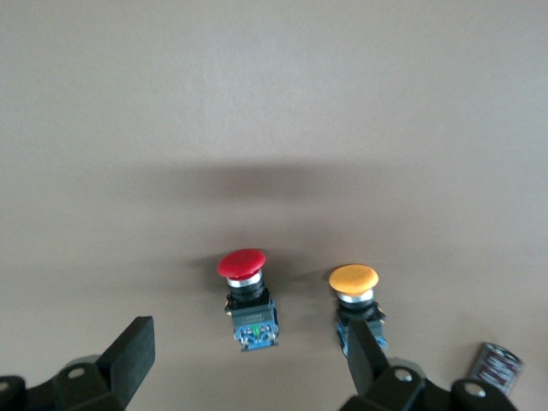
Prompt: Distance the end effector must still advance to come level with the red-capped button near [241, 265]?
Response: 3.9 inches

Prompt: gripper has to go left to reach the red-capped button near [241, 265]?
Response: yes

